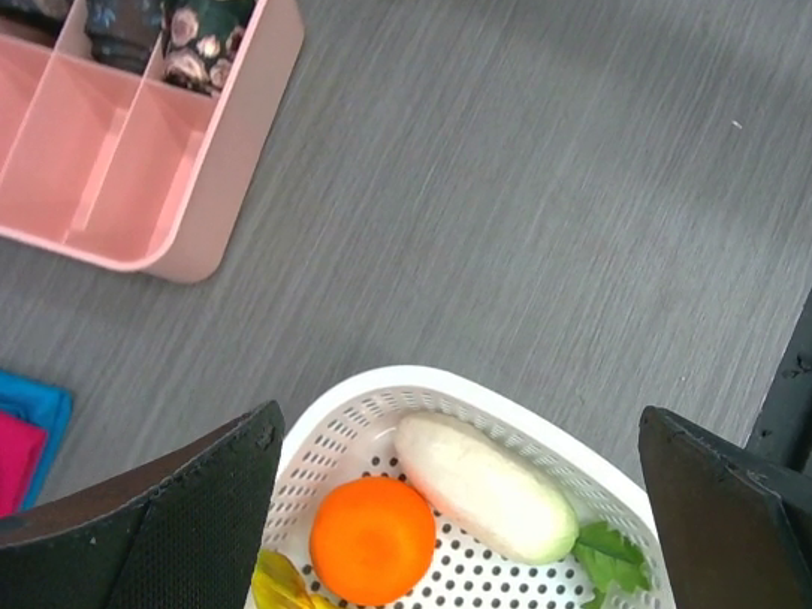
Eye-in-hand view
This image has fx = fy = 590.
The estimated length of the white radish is 130 millimetres.
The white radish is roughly 52 millimetres across.
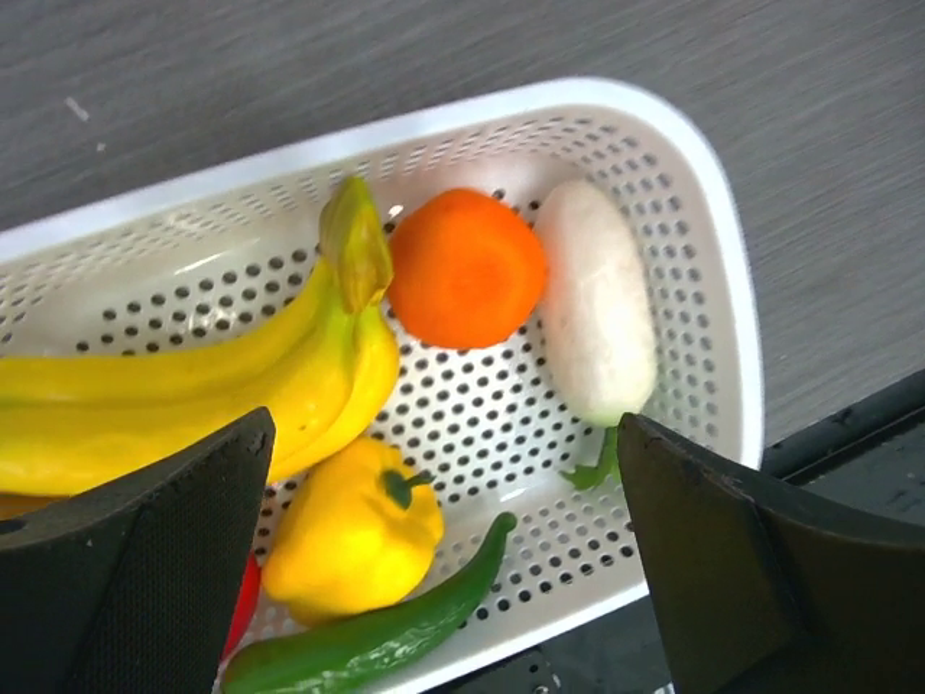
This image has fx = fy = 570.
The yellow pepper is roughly 72 millimetres across.
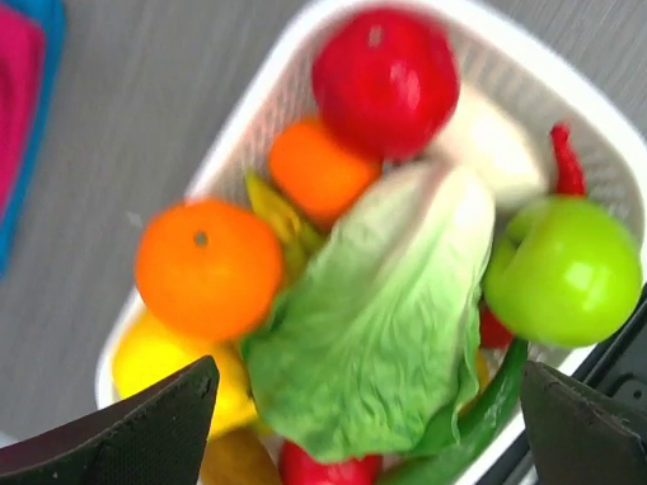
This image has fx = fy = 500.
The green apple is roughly 75 millimetres across.
